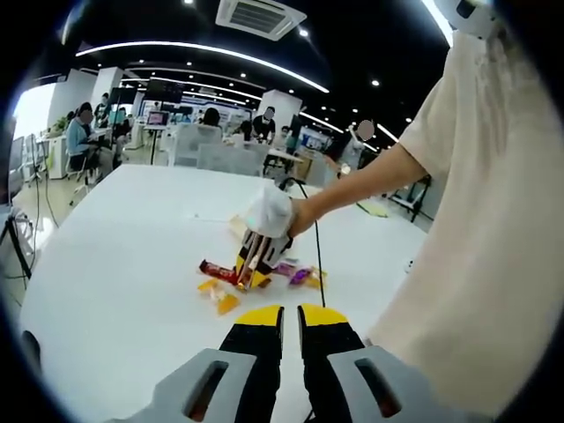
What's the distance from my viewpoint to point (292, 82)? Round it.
4.3 m, roughly.
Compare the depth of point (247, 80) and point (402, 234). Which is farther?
Point (247, 80) is farther.
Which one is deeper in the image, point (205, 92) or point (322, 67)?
It would be point (205, 92).
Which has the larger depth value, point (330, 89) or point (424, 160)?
point (330, 89)
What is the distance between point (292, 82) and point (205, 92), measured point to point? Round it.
Approximately 3.1 m.
